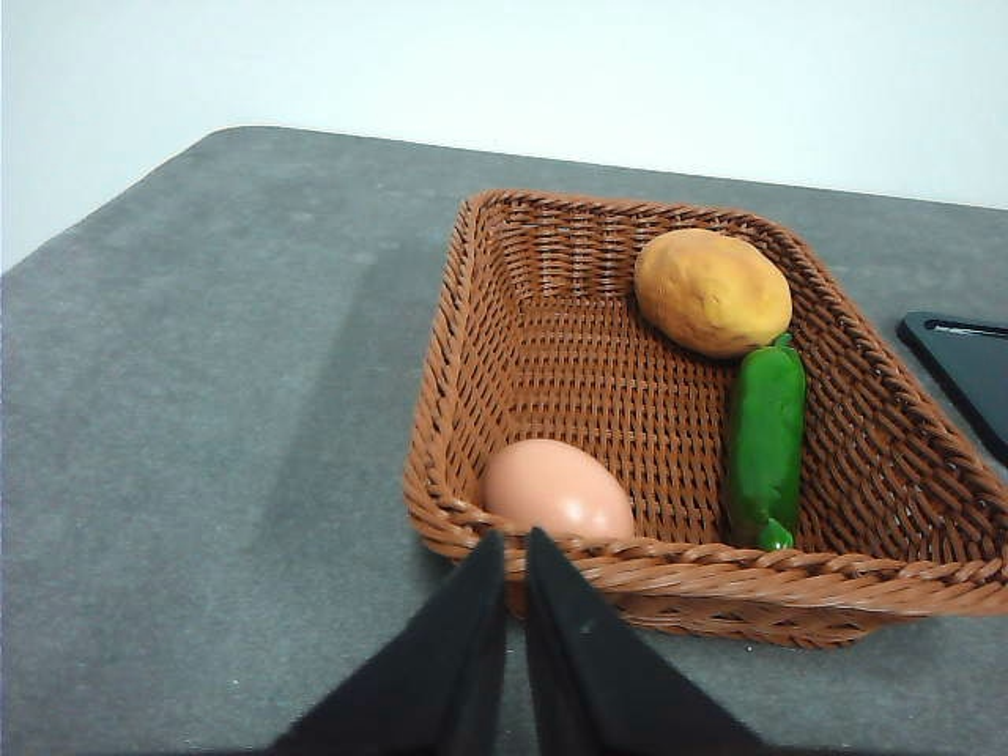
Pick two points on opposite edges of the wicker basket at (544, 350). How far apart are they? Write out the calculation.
Real span ≈ 19.5 cm
Edge pixels: (420, 389), (973, 450)
Apparent span = √((973 - 420)² + (450 - 389)²) = 556 px
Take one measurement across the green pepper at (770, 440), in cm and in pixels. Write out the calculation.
Real span ≈ 2.8 cm
Edge pixels: (730, 439), (800, 442)
Apparent span = √((800 - 730)² + (442 - 439)²) = 70 px
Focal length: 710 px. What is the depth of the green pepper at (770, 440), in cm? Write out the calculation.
Distance from the camera = focal length · real span / apparent span = 710 · 2.8 / 70 = 28.4 cm
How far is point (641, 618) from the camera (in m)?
0.24
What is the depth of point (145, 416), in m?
0.32
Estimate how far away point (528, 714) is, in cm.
21.9
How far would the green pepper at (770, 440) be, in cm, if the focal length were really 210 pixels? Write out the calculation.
Distance from the camera = focal length · real span / apparent span = 210 · 2.8 / 70 = 8.4 cm
